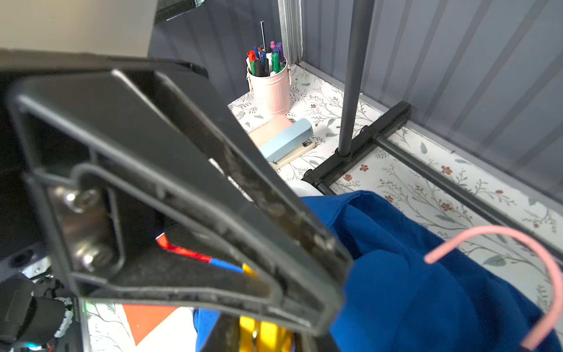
### I need the actual distance from the pink pen cup seen at (x=269, y=88) to the yellow clothespin seen at (x=257, y=337), not the on-screen one. Give it in inches. Tell me briefly.
Somewhere around 18.7 inches.

### From the camera, how far is the stapler seen at (x=287, y=141)? Give it in inches. Tell me briefly.
I'd say 17.2 inches.

### Distance of the yellow clothespin seen at (x=257, y=337) from the lens? Give it in inches. Tell me briefly.
Around 2.9 inches.

### Need depth of the pink pen cup seen at (x=269, y=88) from the camera. Give it in inches. Tell me briefly.
Close to 19.1 inches.

### What's the camera's distance to pixel (x=134, y=247)? Give it in inches. Tell me briefly.
Maybe 2.7 inches.

### Estimate the distance from the camera to pixel (x=302, y=141). Give it in inches. Tell me briefly.
Roughly 17.9 inches from the viewpoint.

